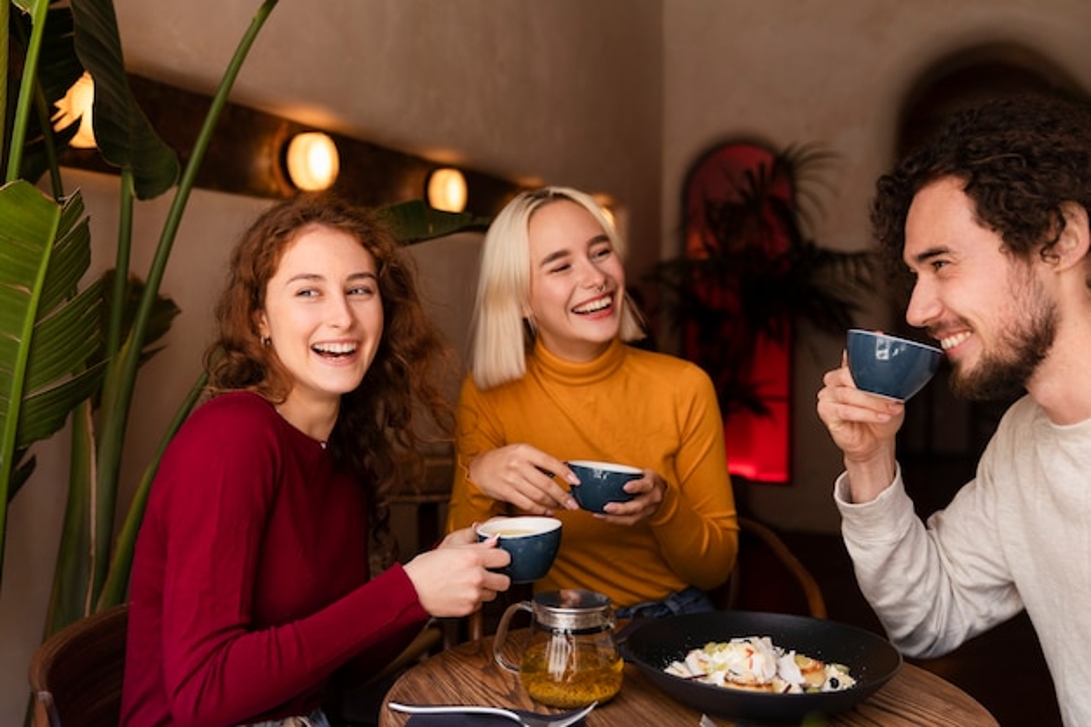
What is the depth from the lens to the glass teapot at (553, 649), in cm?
123.7
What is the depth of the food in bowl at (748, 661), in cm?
123.2
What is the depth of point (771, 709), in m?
1.336
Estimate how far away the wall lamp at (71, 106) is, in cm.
217.6
